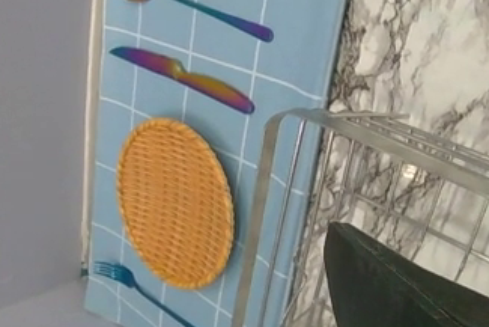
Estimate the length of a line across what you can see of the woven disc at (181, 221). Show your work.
Actual span ≈ 17.5 cm
Edges: (150, 119), (201, 285)
Apparent span = √((201 - 150)² + (285 - 119)²) = 174 px
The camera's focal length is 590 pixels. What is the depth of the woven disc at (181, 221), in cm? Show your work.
Depth = focal length × actual span / apparent span = 590 × 17.5 / 174 = 59.3 cm
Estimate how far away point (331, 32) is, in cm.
44.9
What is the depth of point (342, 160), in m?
0.47
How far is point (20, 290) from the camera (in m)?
0.78
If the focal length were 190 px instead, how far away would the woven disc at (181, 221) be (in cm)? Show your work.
Depth = focal length × actual span / apparent span = 190 × 17.5 / 174 = 19.1 cm
